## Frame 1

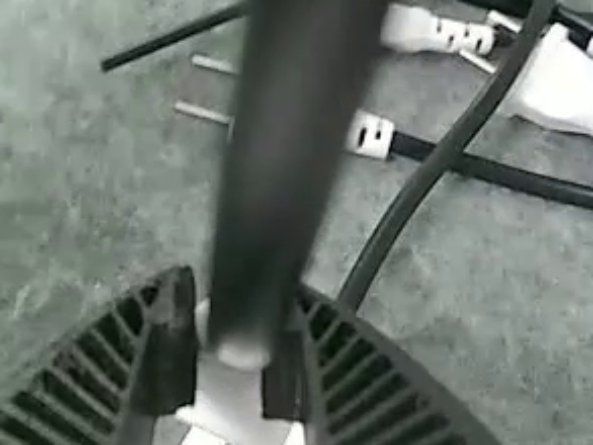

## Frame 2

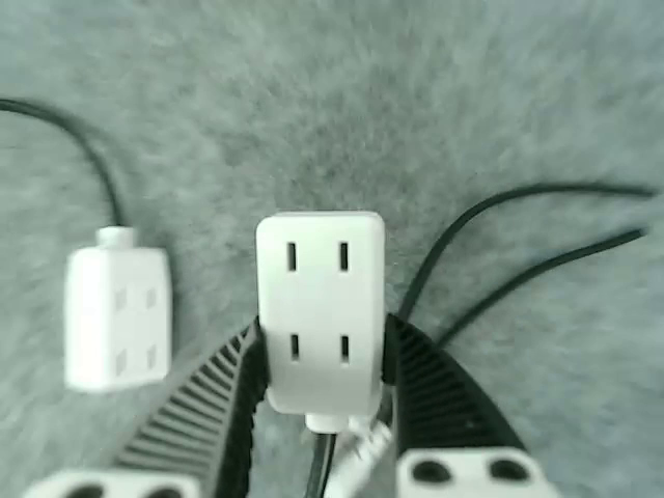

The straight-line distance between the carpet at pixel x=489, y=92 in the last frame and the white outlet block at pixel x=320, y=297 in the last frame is 10.7 cm.
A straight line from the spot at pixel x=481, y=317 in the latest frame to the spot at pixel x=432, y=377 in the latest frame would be 8.2 cm long.
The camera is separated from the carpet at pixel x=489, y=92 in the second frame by 17.1 cm.
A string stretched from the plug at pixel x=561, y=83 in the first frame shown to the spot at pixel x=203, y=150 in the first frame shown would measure 8.5 cm.
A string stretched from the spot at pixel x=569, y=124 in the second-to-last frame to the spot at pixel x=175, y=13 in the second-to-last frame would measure 10.2 cm.
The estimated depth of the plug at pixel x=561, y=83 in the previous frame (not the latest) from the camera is 21.1 cm.
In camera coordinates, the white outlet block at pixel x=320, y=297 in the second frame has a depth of 11.3 cm.
